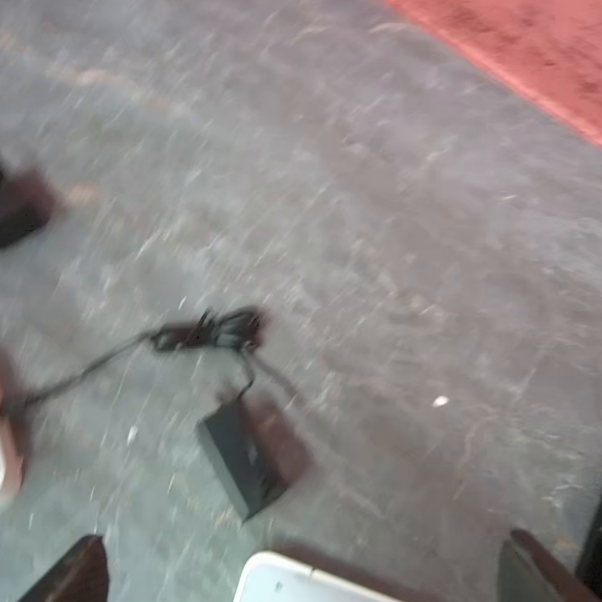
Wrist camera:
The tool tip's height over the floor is 7 in.
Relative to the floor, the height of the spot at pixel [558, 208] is 0 in.
